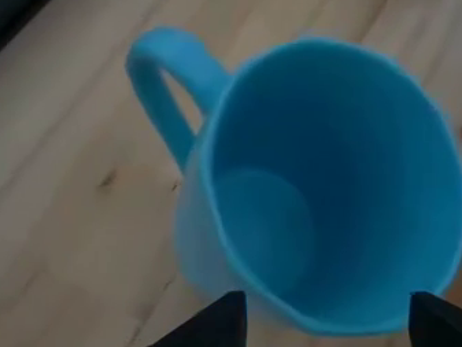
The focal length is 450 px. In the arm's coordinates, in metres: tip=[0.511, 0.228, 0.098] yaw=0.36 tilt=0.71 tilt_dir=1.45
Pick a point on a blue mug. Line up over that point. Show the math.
Blue mug: pixel (321, 225)
Going straight down, the gripper lands at: (332, 317)
Gap right in the image ≈ 0.030 m (as if seen from straight overhead; perspective puts the point's pixel left of the landing spot)
Gap up in the image ≈ 0.049 m
Image right, in the arm's axes = (cos(yaw), sin(yaw)) = (cos(0.36), sin(0.36)) = (0.936, 0.352)
Image up, in the arm's axes = (-sin(yaw), cos(yaw)) = (-0.352, 0.936)
Move = gap right * image right + gap up * image up = 0.030 * (0.936, 0.352) + 0.049 * (-0.352, 0.936) = (0.011, 0.056) m
Target = tip + move = (0.511, 0.228) + (0.011, 0.056) = (0.522, 0.284) m
Distance to move = sqrt(0.011^2 + 0.056^2) = 0.057 m
Lined up already (within 0.02 m)? 0.057 >= 0.02, so no
